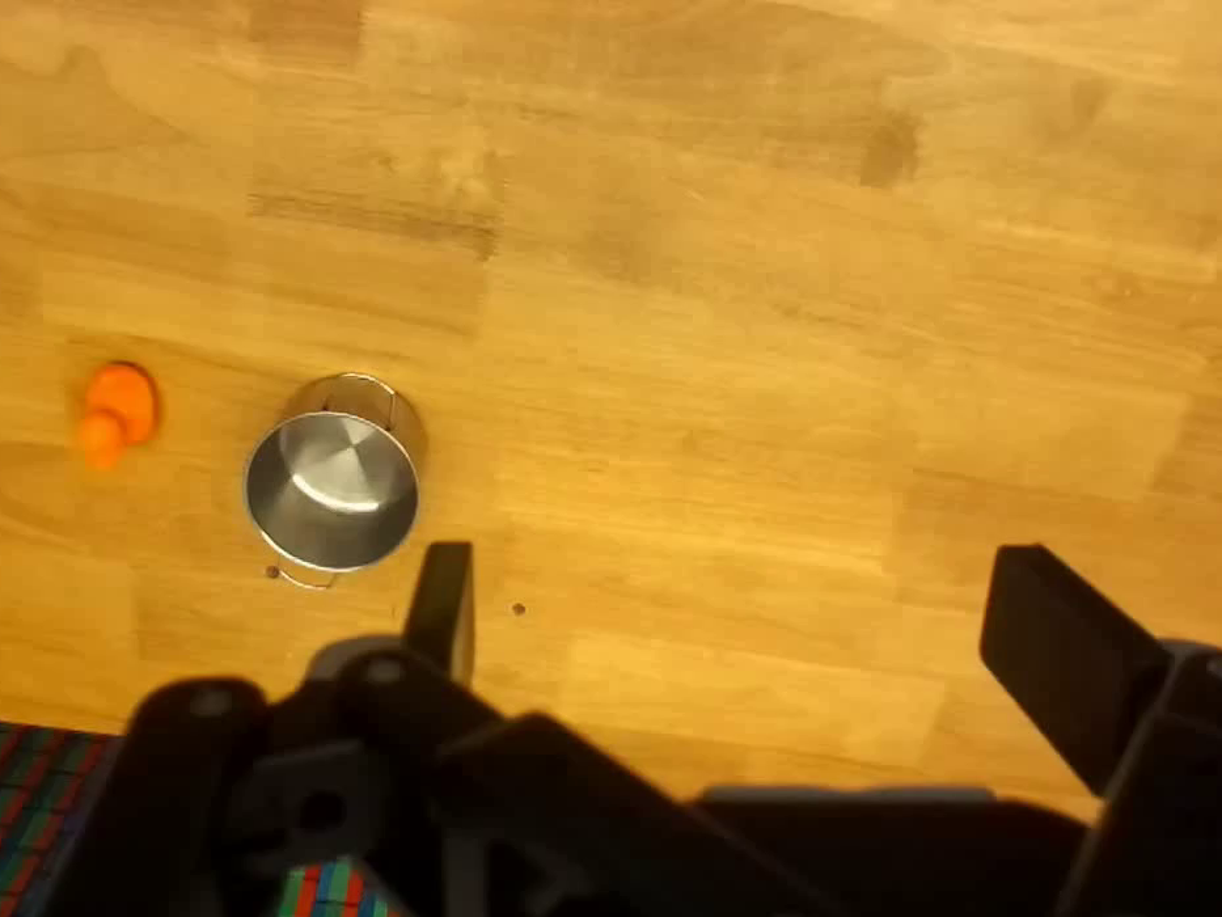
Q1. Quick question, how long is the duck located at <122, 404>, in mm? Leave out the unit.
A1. 60

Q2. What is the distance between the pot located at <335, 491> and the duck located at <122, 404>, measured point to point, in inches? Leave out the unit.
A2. 5.1

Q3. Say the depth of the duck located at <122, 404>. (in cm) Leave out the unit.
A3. 53.2

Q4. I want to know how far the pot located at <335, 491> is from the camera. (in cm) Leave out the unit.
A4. 58.5

